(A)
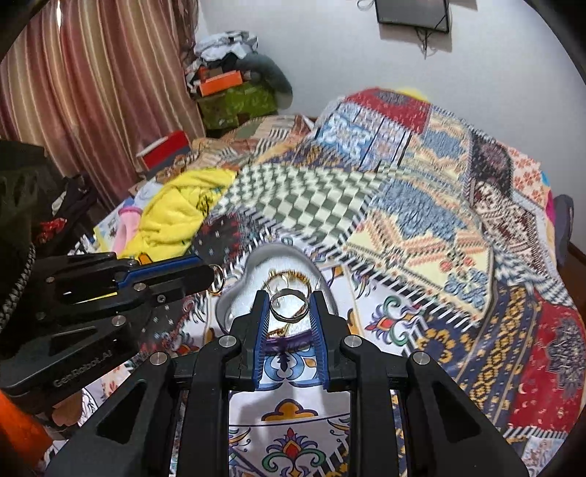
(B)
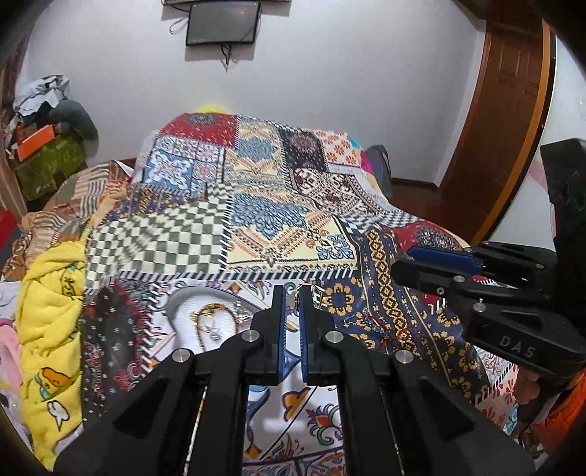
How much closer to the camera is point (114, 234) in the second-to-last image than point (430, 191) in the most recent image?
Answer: 129.0 cm
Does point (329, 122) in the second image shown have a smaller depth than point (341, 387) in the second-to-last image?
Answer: no
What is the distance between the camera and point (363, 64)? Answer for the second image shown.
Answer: roughly 113.7 cm
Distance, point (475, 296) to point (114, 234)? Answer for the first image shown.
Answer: roughly 99.1 cm
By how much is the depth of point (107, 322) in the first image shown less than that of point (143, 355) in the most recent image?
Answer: 9.9 cm
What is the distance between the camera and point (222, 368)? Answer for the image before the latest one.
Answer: roughly 6.7 cm
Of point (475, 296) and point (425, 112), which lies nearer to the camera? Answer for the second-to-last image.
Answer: point (475, 296)
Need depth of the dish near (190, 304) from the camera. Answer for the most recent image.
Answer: roughly 20.2 cm
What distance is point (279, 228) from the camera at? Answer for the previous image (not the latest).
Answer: roughly 27.4 cm
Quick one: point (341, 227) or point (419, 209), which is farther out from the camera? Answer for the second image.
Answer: point (419, 209)
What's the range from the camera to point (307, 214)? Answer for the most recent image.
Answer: roughly 34.9 cm
